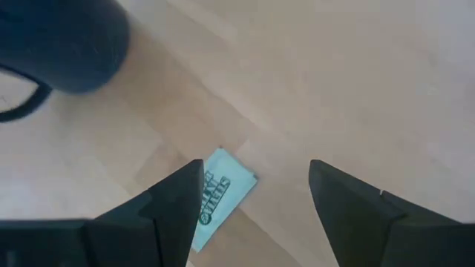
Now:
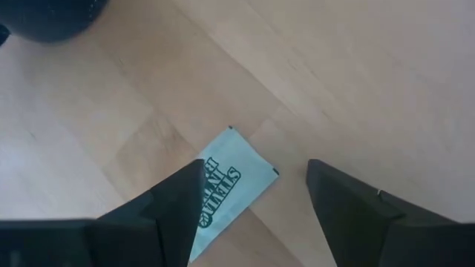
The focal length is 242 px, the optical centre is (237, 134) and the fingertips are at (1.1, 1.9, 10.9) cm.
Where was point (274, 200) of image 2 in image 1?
[256, 199]
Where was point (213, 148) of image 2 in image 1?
[209, 163]
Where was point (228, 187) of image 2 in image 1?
[221, 192]
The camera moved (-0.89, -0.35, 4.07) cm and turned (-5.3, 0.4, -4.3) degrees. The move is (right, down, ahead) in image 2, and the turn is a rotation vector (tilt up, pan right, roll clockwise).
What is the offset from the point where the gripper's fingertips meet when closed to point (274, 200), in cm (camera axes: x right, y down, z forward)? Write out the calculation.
Same point in image 1: (256, 199)
Lens distortion: small
Without the rotation = (256, 199) rotated by (5.3, -0.4, 4.3) degrees = (250, 177)
Disparity in x = 250 - 274 = -24 px
Pixels from centre = 250 - 237 = 13 px
Depth = (focal length * move right - pixels from centre * move ahead) / disparity = (242 * (-0.89) - 13 * 4.07) / (-24) = (-215.38 - 52.91) / (-24) = -268.29 / (-24) = 11.2 cm
Right of the camera = (x - centre x) * depth / focal length = (274 - 237) * 11.2 / 242 = 1.7 cm
Down from the camera = (y - centre y) * depth / focal length = (200 - 134) * 11.2 / 242 = 3.1 cm
From the fingertips = (right, down, depth) - fingertips = (1.7, 3.1, 11.2) - (1.1, 1.9, 10.9) = (0.6, 1.2, 0.3) cm
Would the fingertips close on that exact spot? maybe
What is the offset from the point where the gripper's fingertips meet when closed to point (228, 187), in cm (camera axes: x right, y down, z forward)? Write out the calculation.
Same point in image 1: (221, 192)
Lens distortion: small
Without the rotation = (221, 192) rotated by (5.3, -0.4, 4.3) degrees = (216, 167)
Disparity in y = 167 - 187 = -20 px
Pixels from centre = 167 - 134 = 33 px
Depth = (focal length * move down - pixels from centre * move ahead) / disparity = (242 * (-0.35) - 33 * 4.07) / (-20) = (-84.7 - 134.31) / (-20) = -219.01 / (-20) = 11.0 cm
Right of the camera = (x - centre x) * depth / focal length = (228 - 237) * 11.0 / 242 = -0.4 cm
Down from the camera = (y - centre y) * depth / focal length = (187 - 134) * 11.0 / 242 = 2.4 cm
From the fingertips = (right, down, depth) - fingertips = (-0.4, 2.4, 11.0) - (1.1, 1.9, 10.9) = (-1.5, 0.5, 0.1) cm
Would the fingertips close on that exact spot? yes
